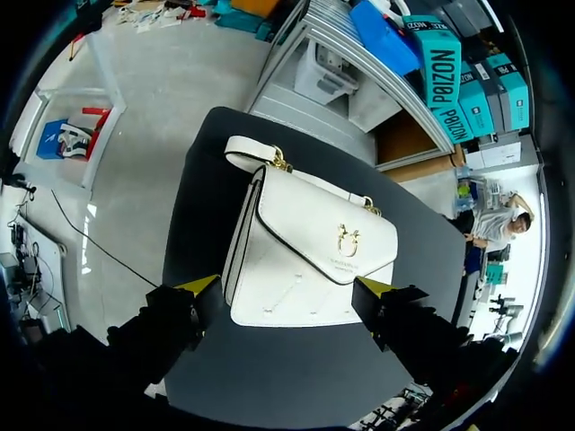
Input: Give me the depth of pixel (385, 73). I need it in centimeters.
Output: About 44.1 centimeters.
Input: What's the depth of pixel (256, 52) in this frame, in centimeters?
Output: About 102.1 centimeters.
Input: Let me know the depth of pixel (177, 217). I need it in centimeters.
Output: About 16.6 centimeters.
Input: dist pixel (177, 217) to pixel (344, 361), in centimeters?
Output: About 33.8 centimeters.
